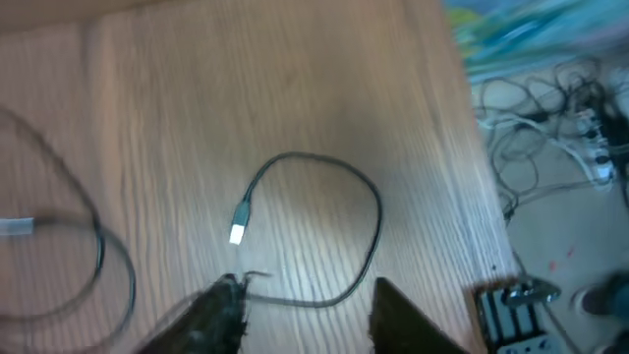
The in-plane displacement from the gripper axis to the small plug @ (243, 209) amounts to 7.7 cm to the left and 10.9 cm down.
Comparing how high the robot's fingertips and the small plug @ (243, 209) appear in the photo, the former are lower.
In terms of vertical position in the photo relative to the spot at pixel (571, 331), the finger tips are further up.
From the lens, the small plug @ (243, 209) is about 35.2 cm away.
